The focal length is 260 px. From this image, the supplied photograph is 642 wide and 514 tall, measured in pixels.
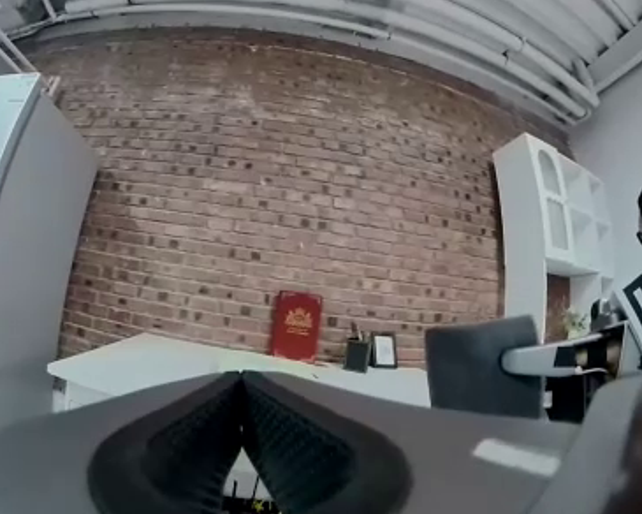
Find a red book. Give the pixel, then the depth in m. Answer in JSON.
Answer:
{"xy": [298, 326], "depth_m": 1.056}

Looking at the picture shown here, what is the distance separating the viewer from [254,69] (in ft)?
4.167

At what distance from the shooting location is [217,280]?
105.0 cm

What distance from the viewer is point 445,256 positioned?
139.5 cm

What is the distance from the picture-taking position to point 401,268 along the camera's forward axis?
130.7cm

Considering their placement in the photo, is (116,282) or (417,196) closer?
(116,282)

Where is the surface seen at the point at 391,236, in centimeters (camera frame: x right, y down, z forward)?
(34.2, -9.6, 131.6)

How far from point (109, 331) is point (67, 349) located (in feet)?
0.800

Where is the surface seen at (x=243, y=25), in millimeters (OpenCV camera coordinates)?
(-401, -1497, 1312)

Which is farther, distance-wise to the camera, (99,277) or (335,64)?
(335,64)

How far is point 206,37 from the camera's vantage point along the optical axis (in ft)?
4.035

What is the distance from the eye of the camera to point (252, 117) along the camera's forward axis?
121.5 centimetres

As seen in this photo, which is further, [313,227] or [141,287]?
[313,227]

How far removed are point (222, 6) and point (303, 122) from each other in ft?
2.881

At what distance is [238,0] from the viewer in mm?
1098

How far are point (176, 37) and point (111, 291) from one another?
1.581 meters

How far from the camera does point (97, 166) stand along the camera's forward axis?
0.892m

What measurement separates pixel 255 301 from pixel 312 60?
142.8cm
